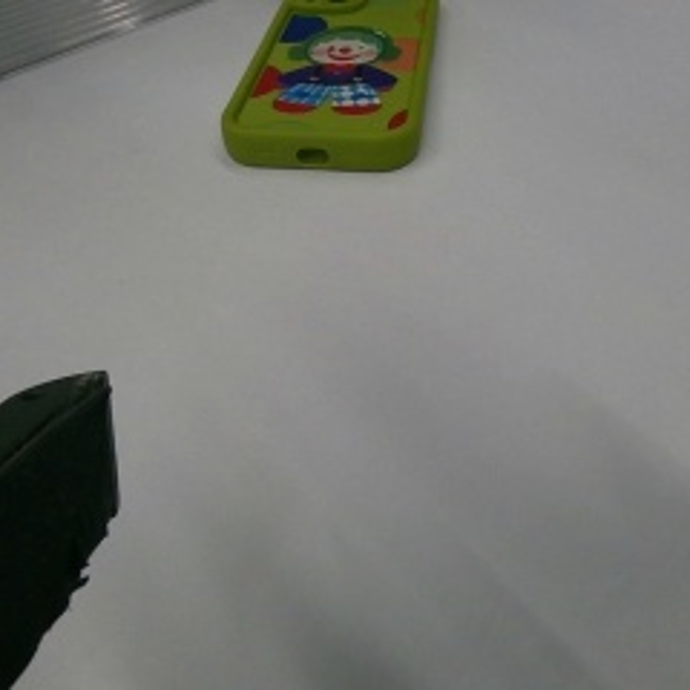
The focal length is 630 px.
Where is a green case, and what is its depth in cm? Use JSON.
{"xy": [323, 110], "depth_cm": 24.0}
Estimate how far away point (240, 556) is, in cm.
14.1
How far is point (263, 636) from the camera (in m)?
0.13
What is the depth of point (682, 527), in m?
0.14
